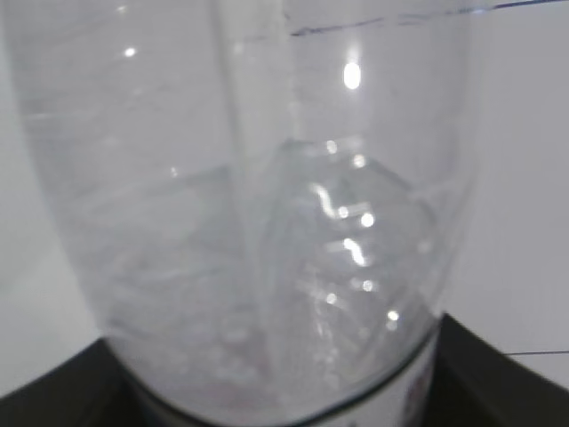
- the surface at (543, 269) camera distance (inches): 12.8
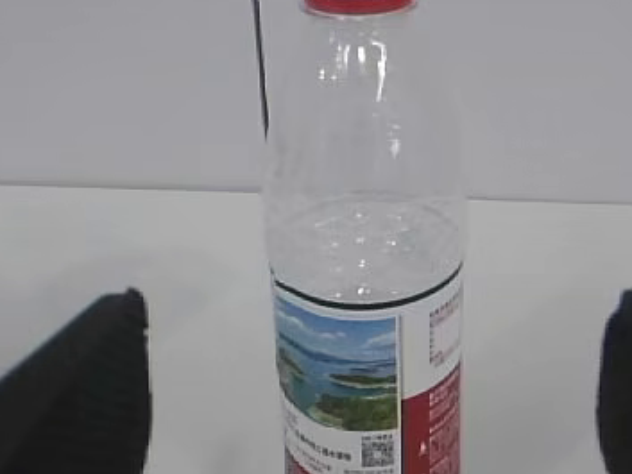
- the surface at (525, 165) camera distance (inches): 20.8
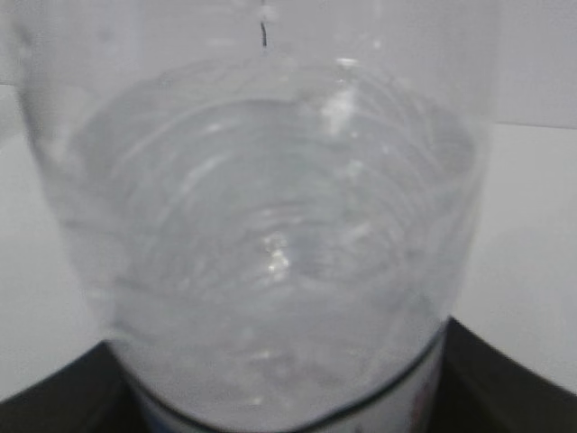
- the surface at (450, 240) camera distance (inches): 12.0
